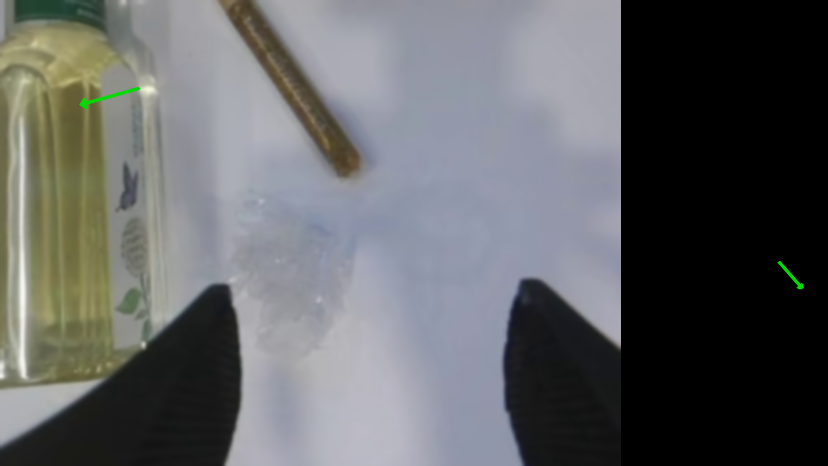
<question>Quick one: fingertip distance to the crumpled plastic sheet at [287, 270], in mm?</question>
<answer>180 millimetres</answer>
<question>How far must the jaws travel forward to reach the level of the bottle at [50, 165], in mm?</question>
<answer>133 millimetres</answer>
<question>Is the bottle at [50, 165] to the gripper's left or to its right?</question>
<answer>Left</answer>
